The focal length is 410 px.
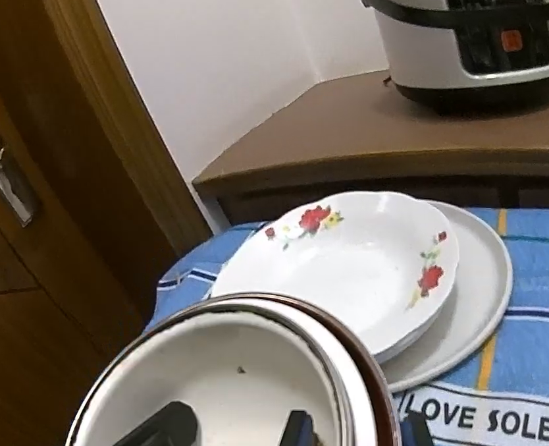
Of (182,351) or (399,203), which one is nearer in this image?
(182,351)

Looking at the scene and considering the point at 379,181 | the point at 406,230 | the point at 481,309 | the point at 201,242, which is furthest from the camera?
the point at 201,242

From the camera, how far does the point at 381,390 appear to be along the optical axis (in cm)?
9.5

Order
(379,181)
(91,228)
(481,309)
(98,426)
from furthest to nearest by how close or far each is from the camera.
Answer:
1. (91,228)
2. (379,181)
3. (481,309)
4. (98,426)

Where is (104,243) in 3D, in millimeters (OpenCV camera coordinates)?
(-259, 18, 579)

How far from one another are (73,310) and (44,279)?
71 millimetres

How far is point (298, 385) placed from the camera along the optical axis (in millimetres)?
131

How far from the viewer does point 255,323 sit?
13.1 cm

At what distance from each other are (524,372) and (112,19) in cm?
52.0

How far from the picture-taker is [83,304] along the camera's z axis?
1.932ft

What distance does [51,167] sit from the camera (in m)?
0.52

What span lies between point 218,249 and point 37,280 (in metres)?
0.32

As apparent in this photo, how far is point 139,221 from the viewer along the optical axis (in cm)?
49.0

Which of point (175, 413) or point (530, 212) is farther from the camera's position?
point (530, 212)

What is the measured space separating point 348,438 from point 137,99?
0.45 meters

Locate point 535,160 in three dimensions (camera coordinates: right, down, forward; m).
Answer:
(0.216, -0.066, 0.293)

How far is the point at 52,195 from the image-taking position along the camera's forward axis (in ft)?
1.83

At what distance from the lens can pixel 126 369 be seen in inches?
5.54

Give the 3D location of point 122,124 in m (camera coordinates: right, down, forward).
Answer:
(-0.174, -0.118, 0.431)

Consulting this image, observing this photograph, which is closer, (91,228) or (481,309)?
(481,309)

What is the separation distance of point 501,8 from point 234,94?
38.9 cm

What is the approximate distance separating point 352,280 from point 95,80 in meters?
0.35

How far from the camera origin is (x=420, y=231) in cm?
27.4
